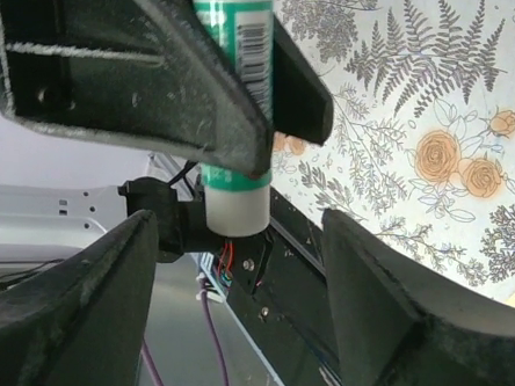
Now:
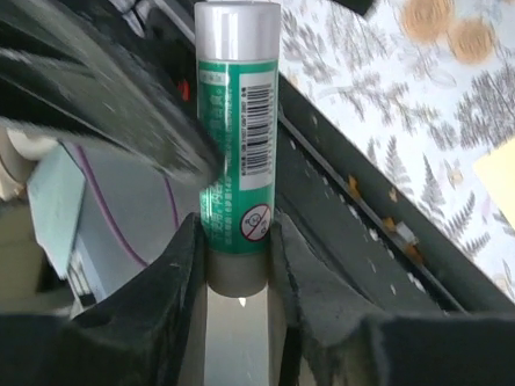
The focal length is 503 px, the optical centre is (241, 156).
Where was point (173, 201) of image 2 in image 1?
[224, 364]
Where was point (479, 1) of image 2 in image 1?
[481, 140]
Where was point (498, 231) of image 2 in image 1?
out of view
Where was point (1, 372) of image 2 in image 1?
on the gripper
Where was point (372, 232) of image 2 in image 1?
hidden
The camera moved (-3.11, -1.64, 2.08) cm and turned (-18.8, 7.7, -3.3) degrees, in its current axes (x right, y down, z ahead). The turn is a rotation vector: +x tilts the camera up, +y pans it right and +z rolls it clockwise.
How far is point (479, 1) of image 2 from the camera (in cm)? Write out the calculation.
Same point in image 1: (481, 140)
Lens distortion: small
With the camera's turn undone = (481, 140) rotated by (18.8, -7.7, 3.3) degrees = (419, -15)
Shift in x = 419 - 479 = -60 px
Pixels from centre = 419 - 241 = 178 px
Depth = (focal length · move right - pixels from centre · move ahead) / shift = (503 · (-3.11) - 178 · 2.08) / (-60) = (-1564.33 - 370.24) / (-60) = -1934.57 / (-60) = 32.2 cm
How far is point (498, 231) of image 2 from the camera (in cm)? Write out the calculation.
Same point in image 1: out of view, so can't triangulate
Depth by eye ≈ 32.2 cm
